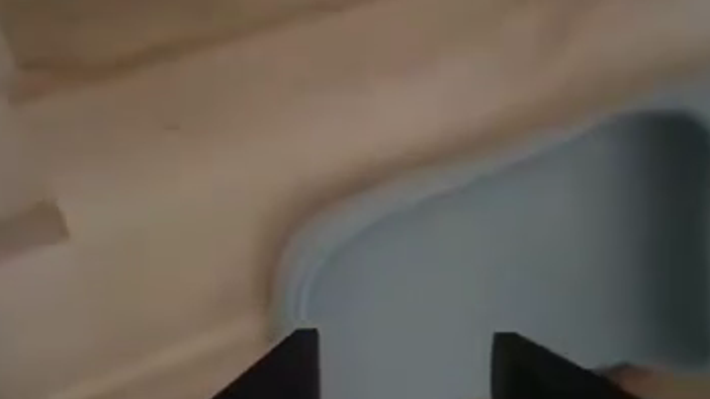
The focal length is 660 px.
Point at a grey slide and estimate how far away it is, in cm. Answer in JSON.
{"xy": [632, 237], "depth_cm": 22.4}
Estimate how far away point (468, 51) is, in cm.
23.0
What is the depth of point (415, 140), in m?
0.232
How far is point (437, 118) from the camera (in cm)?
23.3
